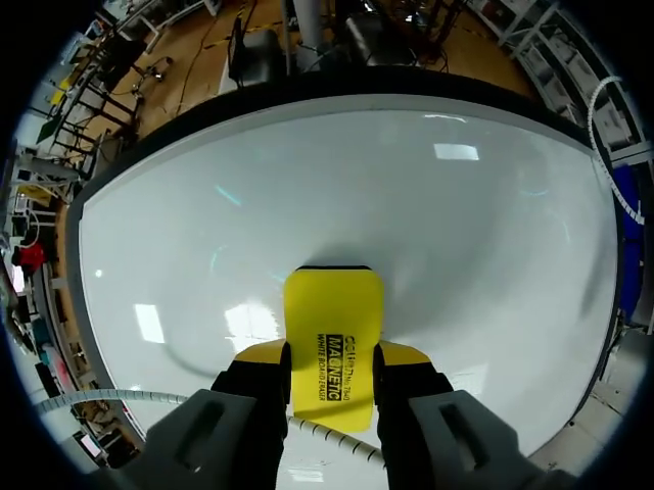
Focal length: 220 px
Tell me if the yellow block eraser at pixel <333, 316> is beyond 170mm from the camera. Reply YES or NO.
NO
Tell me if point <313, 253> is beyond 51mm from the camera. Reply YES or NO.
YES
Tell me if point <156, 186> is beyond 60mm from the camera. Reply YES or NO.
YES
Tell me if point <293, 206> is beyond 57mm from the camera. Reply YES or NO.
YES
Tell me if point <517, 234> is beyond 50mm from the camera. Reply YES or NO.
YES
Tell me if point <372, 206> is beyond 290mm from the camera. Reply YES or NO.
NO
